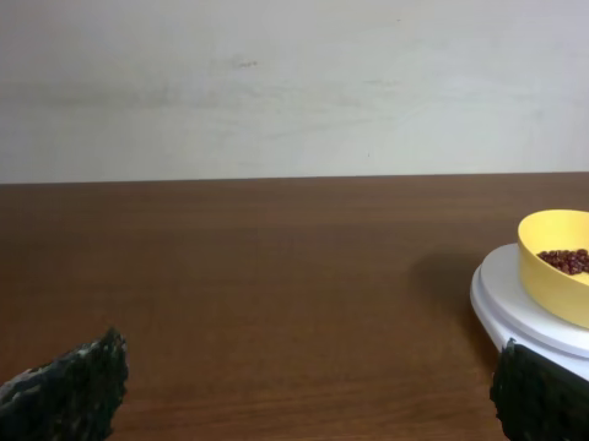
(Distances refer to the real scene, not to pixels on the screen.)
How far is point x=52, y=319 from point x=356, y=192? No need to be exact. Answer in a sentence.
Taking depth into account, point x=52, y=319 and point x=356, y=192 are 40 cm apart.
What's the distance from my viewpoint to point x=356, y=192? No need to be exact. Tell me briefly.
The distance between the lens and point x=356, y=192 is 58 cm.
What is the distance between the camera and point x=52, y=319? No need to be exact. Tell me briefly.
The z-distance from the camera to point x=52, y=319 is 36 cm.
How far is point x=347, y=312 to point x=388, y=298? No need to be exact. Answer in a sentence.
Point x=388, y=298 lies at a distance from point x=347, y=312 of about 5 cm.
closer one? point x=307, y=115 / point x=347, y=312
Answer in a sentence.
Between point x=307, y=115 and point x=347, y=312, the lens is nearest to point x=347, y=312.
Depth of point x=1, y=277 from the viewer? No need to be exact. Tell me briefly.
Measured from the camera, point x=1, y=277 is 42 cm away.
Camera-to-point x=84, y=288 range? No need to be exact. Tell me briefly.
Point x=84, y=288 has a depth from the camera of 40 cm.
